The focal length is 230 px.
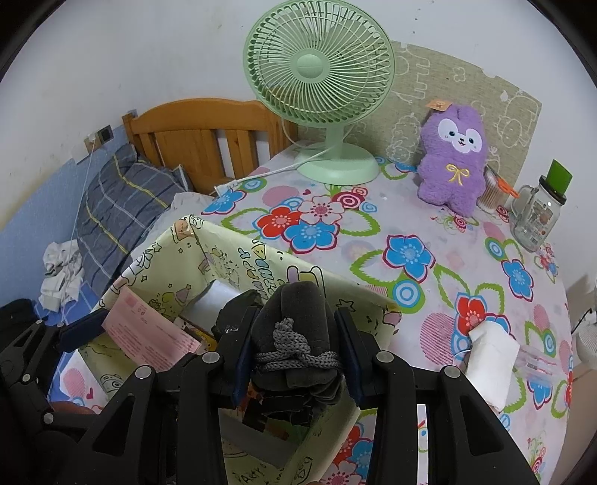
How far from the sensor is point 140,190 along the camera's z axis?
70.1cm

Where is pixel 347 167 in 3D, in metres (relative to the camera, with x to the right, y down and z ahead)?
(0.096, -0.166, 0.403)

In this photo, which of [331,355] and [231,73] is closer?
[331,355]

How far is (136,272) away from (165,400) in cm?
14.1

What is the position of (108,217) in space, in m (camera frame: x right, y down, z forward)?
(-0.725, -0.147, 0.660)

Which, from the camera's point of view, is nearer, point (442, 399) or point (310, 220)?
point (442, 399)

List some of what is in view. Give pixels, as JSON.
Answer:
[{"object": "white tissue pack", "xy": [492, 358]}]

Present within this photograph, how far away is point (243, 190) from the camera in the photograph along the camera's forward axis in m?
0.402

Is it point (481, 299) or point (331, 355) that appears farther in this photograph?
point (481, 299)

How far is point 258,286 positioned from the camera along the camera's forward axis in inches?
7.86

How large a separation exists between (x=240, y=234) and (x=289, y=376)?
4.85 inches

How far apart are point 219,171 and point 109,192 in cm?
51.5

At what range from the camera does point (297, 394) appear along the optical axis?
82 millimetres

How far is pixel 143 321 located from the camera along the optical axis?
0.129 meters

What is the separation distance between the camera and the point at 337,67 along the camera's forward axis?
216 millimetres

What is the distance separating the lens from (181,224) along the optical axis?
192 millimetres

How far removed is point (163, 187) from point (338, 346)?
883 millimetres

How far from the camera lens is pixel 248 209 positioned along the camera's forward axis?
362 millimetres
